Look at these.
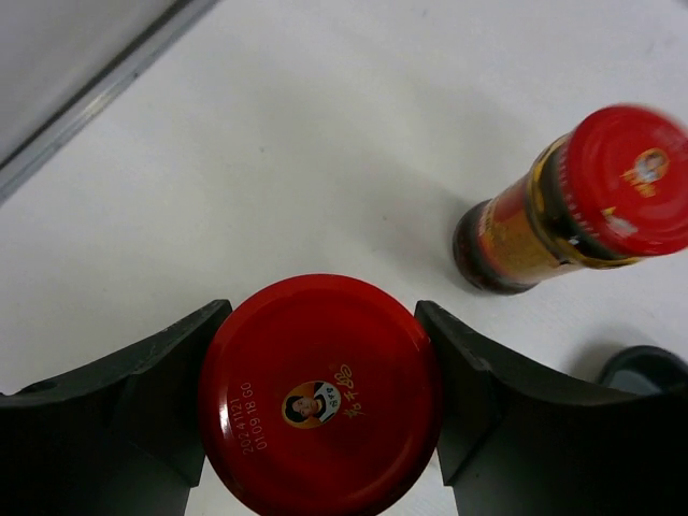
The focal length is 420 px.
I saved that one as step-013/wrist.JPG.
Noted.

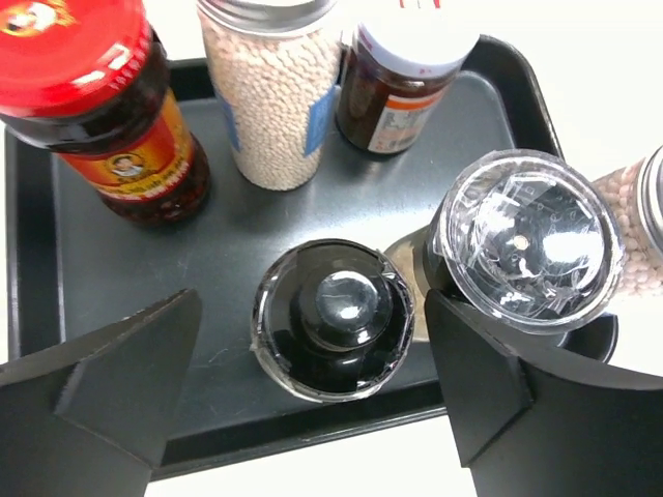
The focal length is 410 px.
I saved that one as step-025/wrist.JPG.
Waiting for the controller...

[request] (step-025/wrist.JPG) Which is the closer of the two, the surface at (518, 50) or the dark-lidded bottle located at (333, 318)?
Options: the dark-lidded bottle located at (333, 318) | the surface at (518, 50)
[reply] the dark-lidded bottle located at (333, 318)
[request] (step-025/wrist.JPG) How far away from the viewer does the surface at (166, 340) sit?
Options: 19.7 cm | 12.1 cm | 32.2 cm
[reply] 12.1 cm
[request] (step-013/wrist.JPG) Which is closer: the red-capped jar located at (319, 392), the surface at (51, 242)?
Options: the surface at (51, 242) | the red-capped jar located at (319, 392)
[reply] the red-capped jar located at (319, 392)
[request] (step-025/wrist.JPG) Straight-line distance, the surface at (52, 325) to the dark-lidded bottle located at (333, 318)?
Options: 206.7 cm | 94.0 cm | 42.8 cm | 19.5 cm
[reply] 19.5 cm
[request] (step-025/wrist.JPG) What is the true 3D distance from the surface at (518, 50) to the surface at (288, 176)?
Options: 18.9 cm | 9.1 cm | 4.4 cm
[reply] 18.9 cm
